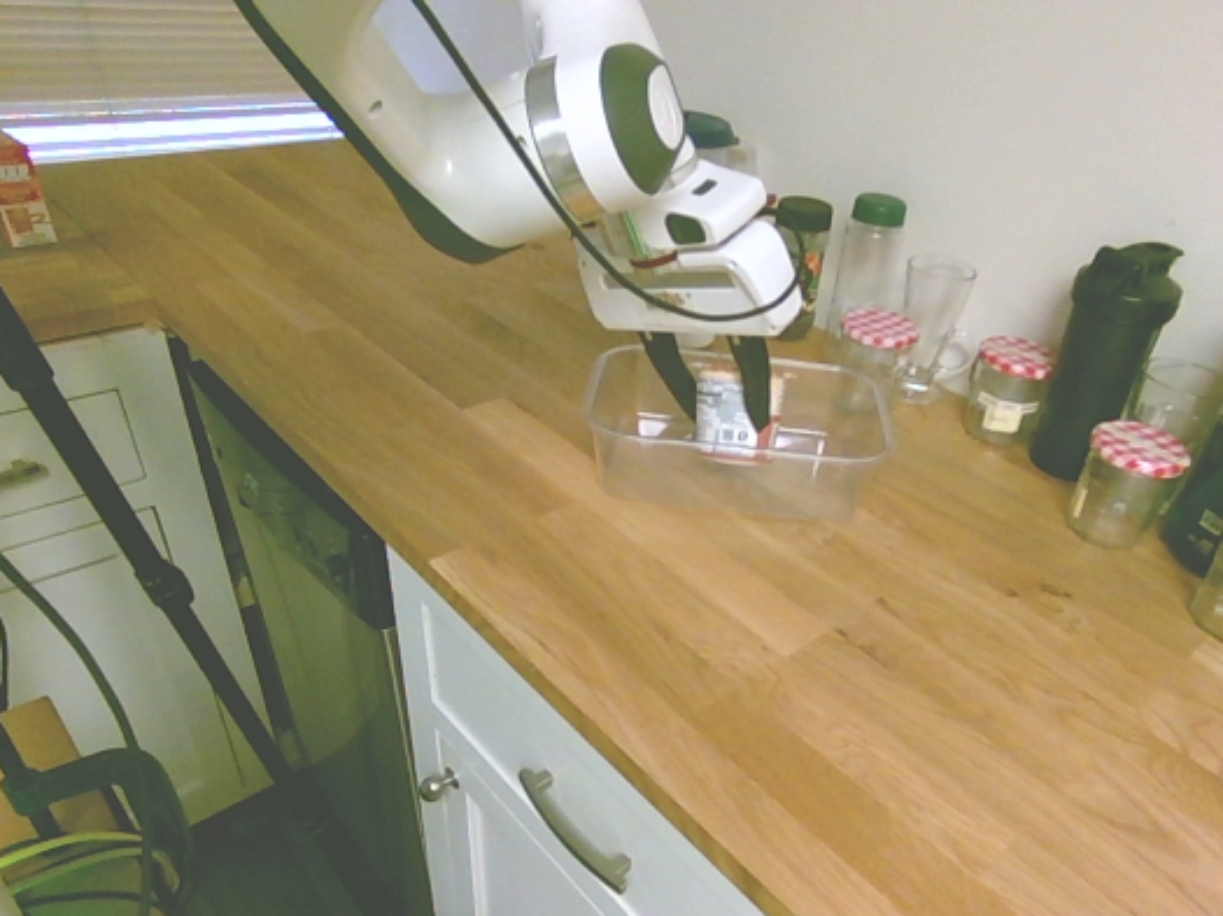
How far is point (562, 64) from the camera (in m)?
0.53
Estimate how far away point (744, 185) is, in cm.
63.5
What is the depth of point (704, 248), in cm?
64.1
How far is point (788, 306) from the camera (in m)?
0.66
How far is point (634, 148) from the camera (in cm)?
53.3
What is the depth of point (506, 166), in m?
0.54
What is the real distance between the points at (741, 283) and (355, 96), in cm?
27.9
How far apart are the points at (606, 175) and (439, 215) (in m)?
0.11
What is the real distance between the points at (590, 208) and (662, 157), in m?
0.05
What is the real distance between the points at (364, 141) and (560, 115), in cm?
10.9
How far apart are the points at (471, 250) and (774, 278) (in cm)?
20.8
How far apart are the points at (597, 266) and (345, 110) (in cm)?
28.0
